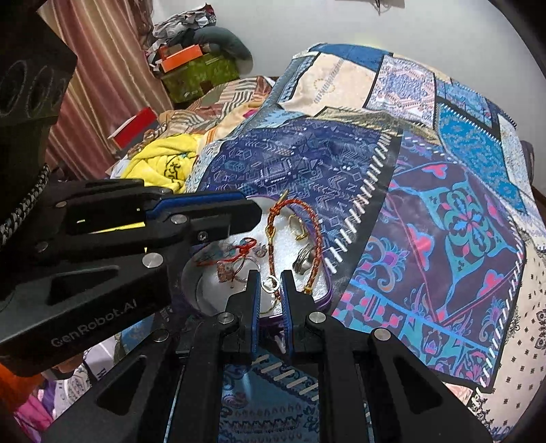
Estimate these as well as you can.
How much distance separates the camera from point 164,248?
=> 2.7 inches
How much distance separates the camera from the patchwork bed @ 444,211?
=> 5.4 inches
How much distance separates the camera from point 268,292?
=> 5.0 inches
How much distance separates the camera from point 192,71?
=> 42.2 inches
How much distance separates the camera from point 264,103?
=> 17.3 inches
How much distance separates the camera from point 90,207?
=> 3.3 inches
